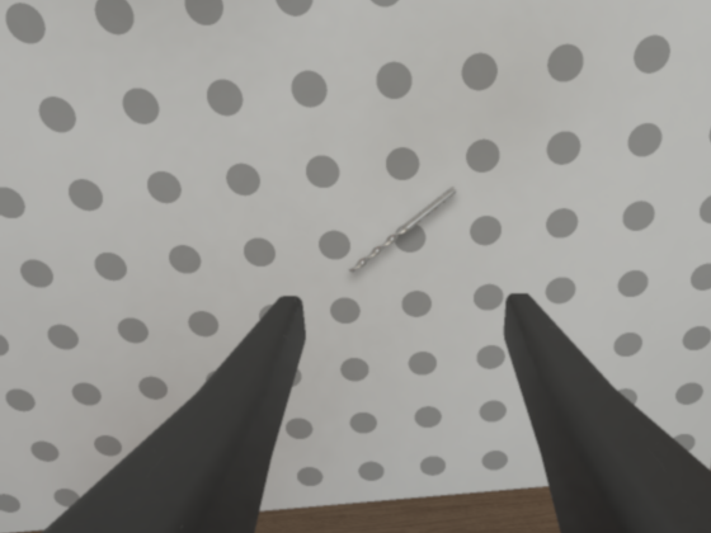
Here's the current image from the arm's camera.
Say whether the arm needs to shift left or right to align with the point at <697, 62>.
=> Right, as far as I can tell.
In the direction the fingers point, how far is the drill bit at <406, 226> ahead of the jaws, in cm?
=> 8.4 cm from the fingertips.
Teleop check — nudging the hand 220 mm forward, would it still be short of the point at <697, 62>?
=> No.
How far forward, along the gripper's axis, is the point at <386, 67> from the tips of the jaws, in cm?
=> The point at <386, 67> is 8.8 cm ahead.
